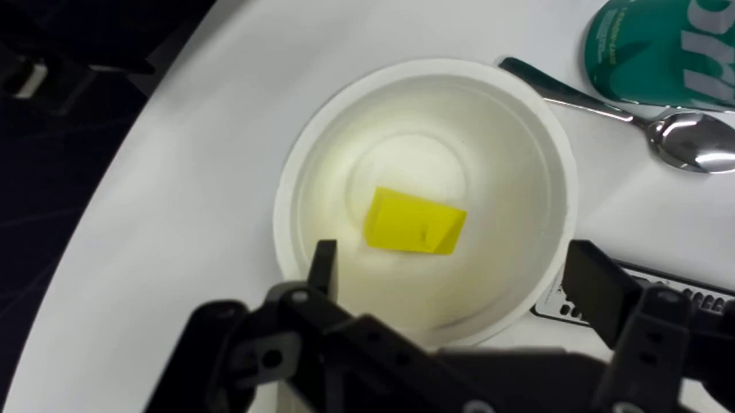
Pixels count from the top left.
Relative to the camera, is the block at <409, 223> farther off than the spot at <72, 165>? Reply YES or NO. NO
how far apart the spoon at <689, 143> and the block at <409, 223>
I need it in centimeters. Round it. approx 20 cm
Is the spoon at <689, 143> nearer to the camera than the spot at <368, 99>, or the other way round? the spot at <368, 99>
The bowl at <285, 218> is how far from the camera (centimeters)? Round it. It's about 22 cm away.
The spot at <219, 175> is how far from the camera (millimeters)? 237 mm from the camera.
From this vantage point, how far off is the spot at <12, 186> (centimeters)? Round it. I'd estimate 98 cm.
